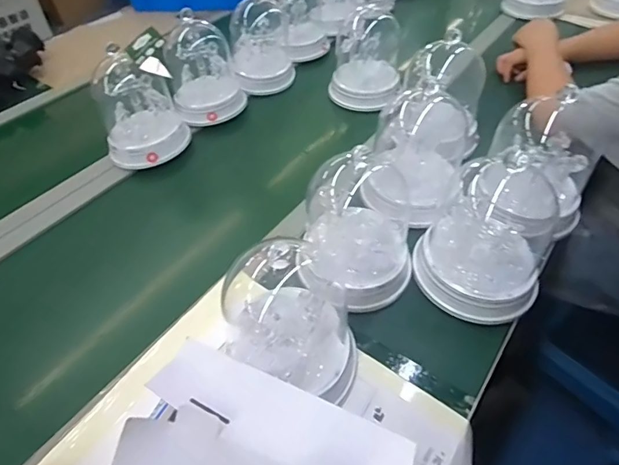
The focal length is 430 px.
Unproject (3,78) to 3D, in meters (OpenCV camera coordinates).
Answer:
(-0.733, -0.370, 0.948)

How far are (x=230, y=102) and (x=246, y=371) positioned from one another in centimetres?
56.7

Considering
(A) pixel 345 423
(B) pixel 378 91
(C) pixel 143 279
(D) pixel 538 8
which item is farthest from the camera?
(D) pixel 538 8

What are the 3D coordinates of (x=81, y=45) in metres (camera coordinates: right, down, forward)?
(-0.627, -0.515, 1.088)

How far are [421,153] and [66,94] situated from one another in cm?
86.2

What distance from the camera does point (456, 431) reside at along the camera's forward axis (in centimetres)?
49.2

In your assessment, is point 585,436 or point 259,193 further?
point 585,436

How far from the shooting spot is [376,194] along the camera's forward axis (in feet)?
2.23

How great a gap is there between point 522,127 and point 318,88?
50.3 cm

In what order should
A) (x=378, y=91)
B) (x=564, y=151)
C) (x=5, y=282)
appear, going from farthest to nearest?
1. (x=378, y=91)
2. (x=5, y=282)
3. (x=564, y=151)

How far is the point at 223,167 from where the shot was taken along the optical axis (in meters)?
0.81

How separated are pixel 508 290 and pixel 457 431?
6.66 inches

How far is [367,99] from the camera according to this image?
34.89 inches

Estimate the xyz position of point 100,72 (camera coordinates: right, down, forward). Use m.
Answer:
(-0.359, -0.276, 0.688)

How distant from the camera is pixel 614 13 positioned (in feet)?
3.54

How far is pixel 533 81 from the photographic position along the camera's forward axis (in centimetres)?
85.5

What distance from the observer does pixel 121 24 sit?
3.958ft

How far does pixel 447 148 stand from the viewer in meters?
0.68

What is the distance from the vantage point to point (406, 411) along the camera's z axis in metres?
0.50

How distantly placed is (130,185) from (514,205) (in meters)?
0.64

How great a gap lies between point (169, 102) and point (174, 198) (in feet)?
0.60

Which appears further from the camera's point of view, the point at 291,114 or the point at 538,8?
the point at 538,8

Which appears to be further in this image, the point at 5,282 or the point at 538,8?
the point at 538,8
